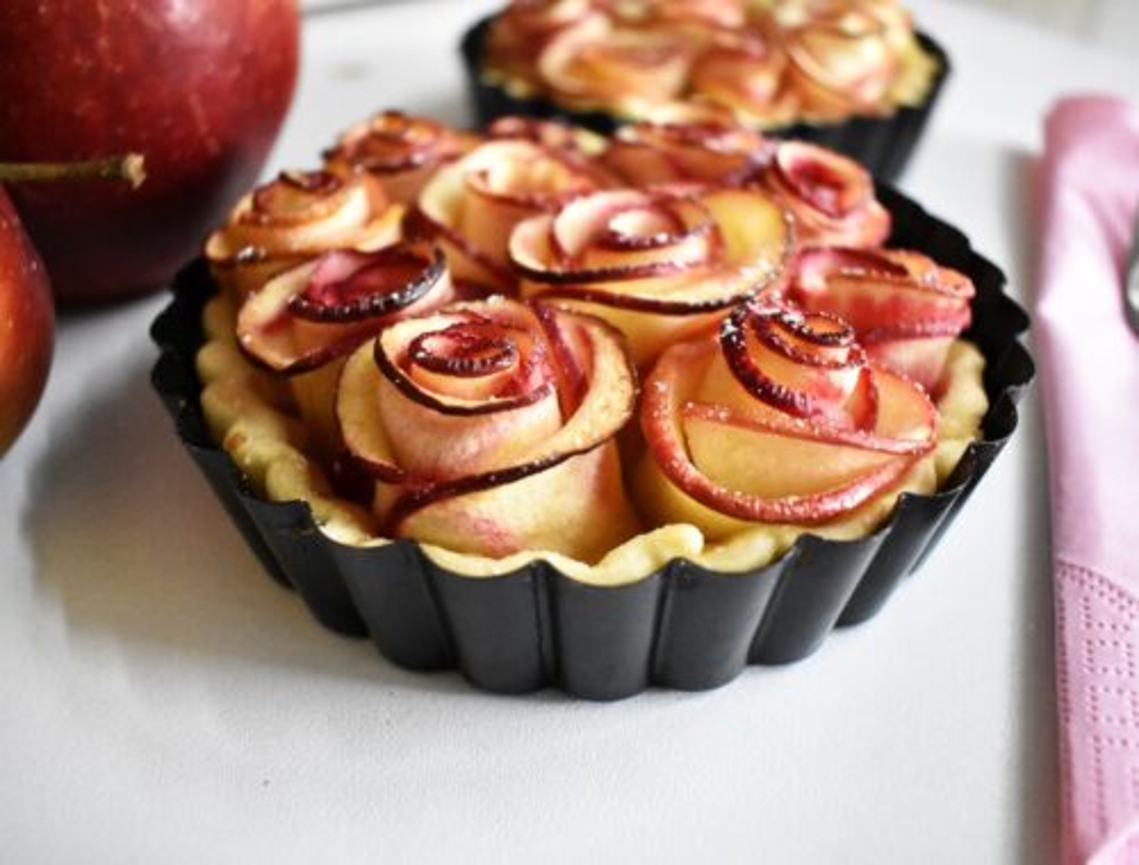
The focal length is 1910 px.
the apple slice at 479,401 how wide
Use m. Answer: 0.038 m
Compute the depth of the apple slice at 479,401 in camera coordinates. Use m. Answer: 0.242 m
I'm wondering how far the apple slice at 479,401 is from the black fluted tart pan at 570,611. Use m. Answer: 0.030 m
